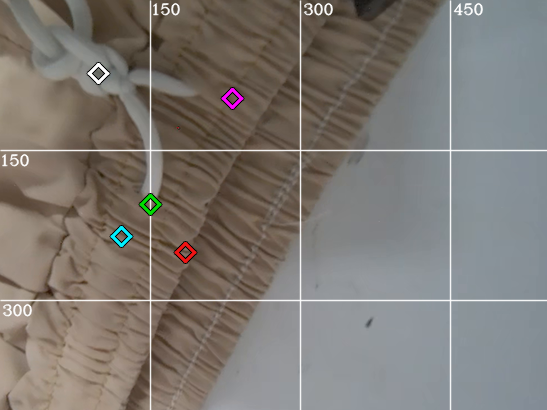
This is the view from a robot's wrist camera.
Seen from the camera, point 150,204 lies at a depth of 115 millimeters.
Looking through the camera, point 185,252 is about 115 millimeters away.
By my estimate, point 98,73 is 110 millimeters from the camera.
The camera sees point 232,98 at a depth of 114 millimeters.
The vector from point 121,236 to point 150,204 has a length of 14 millimeters.
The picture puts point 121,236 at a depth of 115 millimeters.
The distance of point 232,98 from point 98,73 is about 43 millimeters.
